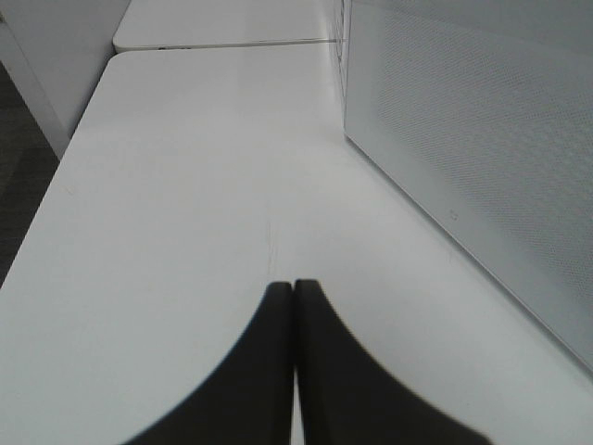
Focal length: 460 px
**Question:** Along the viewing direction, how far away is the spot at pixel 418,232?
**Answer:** Approx. 17.3 inches

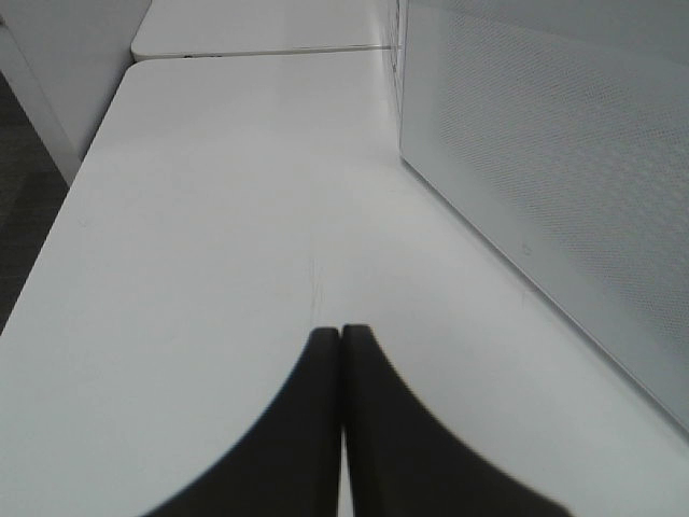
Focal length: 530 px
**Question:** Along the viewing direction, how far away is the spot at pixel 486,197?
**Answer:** Approx. 16.9 inches

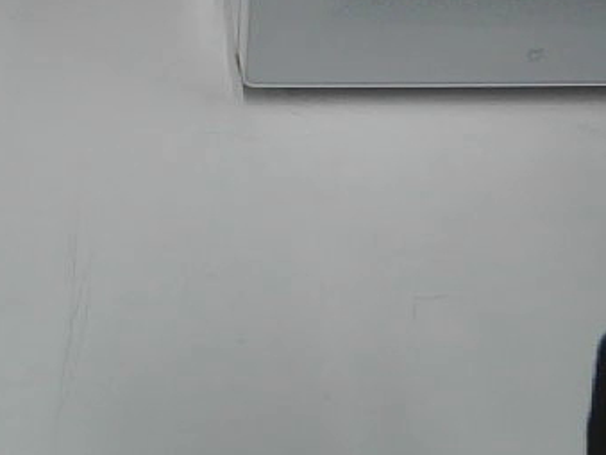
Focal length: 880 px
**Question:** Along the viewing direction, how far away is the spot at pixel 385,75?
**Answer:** Approx. 20.6 inches

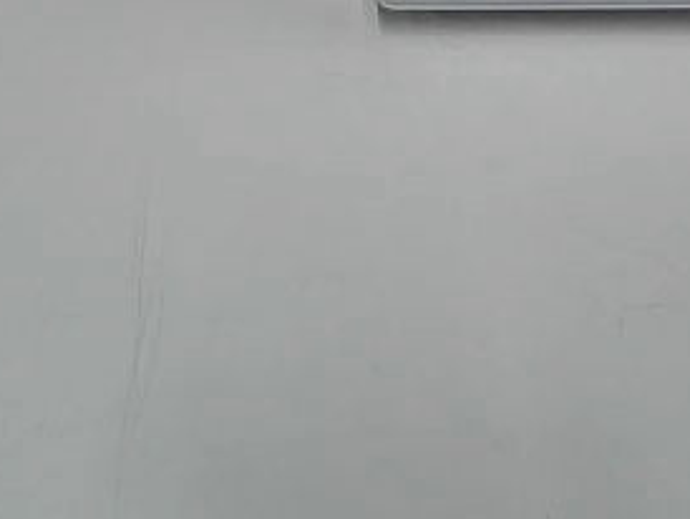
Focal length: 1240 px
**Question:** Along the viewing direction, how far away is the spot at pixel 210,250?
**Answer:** Approx. 17.7 inches

